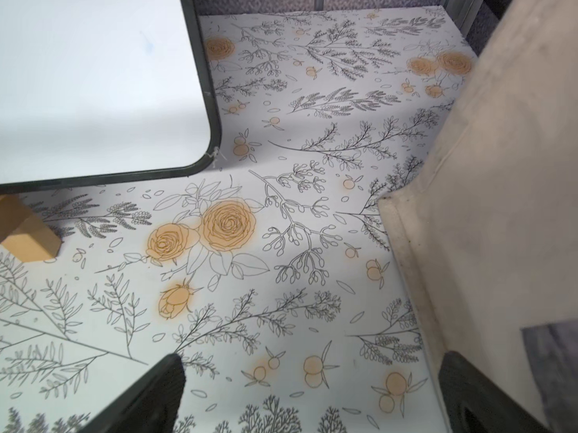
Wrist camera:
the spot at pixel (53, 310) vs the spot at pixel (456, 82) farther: the spot at pixel (456, 82)
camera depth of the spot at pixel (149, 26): 5 inches
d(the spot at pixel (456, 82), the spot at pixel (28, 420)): 16 inches
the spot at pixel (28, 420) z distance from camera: 6 inches
